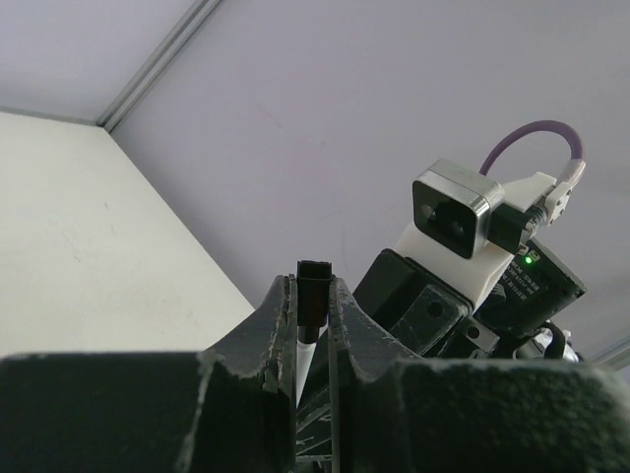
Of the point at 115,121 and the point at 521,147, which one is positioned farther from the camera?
the point at 115,121

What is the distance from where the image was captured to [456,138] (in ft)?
2.24

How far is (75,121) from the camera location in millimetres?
775

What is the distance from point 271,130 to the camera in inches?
30.38

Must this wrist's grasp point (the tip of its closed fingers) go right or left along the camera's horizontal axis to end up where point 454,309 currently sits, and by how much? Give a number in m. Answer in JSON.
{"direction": "right", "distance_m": 0.067}

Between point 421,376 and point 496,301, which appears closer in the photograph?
point 421,376

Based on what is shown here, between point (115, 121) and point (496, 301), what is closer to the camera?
point (496, 301)

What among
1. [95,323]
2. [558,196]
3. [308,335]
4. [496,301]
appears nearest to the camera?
[308,335]

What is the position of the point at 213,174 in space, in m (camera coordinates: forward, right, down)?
(0.815, -0.216, -0.138)

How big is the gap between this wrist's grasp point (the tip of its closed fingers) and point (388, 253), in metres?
0.08

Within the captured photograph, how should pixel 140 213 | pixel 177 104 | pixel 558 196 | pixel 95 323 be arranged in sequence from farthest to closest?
pixel 177 104, pixel 140 213, pixel 95 323, pixel 558 196

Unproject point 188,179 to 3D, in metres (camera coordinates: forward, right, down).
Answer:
(0.830, -0.274, -0.131)

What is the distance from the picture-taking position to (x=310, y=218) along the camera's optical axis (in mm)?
776

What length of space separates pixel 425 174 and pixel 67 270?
498mm

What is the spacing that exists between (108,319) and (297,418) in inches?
16.77

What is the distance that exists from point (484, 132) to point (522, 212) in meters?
0.55

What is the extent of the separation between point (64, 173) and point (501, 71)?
2.459 feet

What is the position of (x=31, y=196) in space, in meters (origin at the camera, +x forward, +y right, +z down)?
(0.542, -0.403, -0.062)

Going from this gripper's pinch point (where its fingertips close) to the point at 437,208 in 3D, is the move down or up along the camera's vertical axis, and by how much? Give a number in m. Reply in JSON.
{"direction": "up", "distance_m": 0.035}

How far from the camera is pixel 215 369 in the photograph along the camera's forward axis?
0.04 m

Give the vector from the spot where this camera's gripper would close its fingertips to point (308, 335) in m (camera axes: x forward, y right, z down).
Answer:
(0.001, -0.003, 0.019)

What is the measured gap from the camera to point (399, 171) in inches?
28.21

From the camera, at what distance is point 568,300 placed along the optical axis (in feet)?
0.78

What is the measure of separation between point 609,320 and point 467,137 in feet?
1.31

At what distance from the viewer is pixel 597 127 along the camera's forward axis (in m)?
0.62

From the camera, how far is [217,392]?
0.138ft
